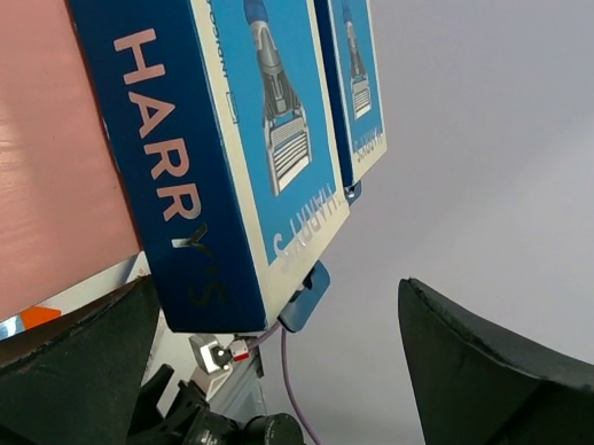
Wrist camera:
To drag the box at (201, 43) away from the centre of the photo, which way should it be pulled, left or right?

left

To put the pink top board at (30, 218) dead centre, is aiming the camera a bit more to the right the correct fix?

no

